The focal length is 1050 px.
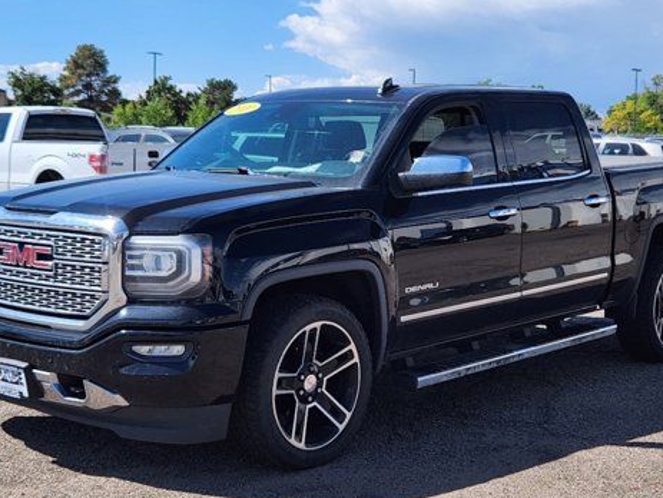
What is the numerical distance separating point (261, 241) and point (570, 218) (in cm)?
256

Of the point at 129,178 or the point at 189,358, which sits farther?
the point at 129,178

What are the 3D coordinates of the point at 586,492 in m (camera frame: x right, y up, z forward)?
(1.18, -1.13, 4.86)

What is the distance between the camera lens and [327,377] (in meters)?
5.13

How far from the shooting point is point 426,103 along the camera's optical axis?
5.93m

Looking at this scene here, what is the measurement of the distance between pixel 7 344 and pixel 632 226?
168 inches

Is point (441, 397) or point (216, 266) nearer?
point (216, 266)

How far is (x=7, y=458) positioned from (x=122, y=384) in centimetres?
100

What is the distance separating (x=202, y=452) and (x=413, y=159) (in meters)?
1.95

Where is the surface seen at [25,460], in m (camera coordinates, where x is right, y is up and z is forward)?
(-1.52, -1.05, 5.17)

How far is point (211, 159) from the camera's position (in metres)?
6.19

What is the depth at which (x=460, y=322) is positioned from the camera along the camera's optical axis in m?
5.90

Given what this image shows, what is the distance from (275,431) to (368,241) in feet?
3.48

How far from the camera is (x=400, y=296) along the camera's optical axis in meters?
5.45

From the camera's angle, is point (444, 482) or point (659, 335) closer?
point (444, 482)

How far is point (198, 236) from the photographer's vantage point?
4635 mm

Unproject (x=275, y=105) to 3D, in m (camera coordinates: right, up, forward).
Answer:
(-0.34, 0.88, 6.43)

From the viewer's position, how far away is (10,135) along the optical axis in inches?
638

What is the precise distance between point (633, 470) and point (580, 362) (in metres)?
2.57

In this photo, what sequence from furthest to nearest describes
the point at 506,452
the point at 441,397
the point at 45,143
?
the point at 45,143 > the point at 441,397 > the point at 506,452

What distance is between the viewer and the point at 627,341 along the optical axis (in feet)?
24.9

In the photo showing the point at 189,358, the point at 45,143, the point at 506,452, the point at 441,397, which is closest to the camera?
the point at 189,358

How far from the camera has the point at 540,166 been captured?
6556 mm
